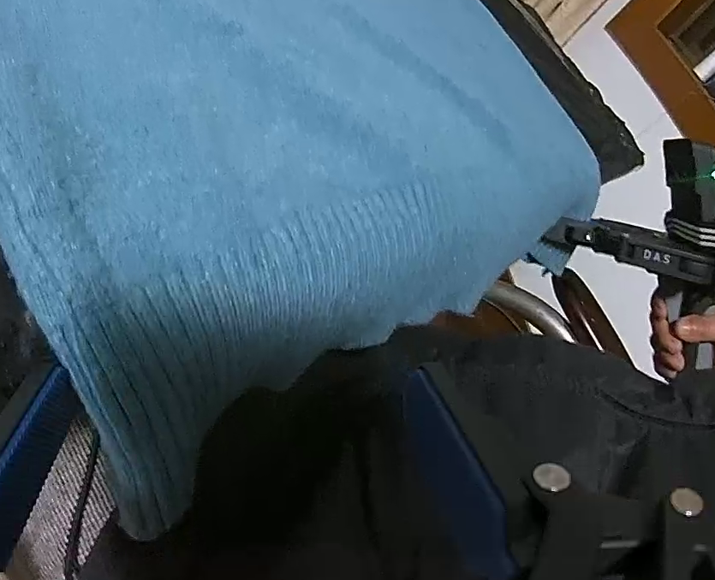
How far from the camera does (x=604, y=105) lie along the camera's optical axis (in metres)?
0.652

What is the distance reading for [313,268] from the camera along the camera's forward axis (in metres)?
0.159

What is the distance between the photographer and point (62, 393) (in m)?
0.098

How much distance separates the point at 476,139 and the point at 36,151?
0.214m

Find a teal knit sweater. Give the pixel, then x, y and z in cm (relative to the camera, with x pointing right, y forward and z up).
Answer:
(211,92), at (-4.8, 16.3, 6.7)

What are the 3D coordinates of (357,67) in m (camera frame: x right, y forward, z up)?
(0.003, 0.231, 0.103)

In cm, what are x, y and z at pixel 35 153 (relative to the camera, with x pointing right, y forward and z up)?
(-8.3, 11.4, 3.5)

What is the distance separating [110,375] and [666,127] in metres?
1.324

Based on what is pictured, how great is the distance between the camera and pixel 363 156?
0.195 metres

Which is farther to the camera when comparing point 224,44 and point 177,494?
point 224,44

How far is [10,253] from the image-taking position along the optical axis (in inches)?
4.02

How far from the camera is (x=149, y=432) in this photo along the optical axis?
0.116 m

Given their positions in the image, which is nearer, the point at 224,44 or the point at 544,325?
the point at 224,44

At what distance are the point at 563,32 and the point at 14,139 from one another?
143.6 cm

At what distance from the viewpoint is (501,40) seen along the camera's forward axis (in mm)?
420

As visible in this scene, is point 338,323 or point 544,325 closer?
point 338,323

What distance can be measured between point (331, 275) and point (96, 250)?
75mm

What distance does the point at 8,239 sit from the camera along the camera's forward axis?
4.03 inches
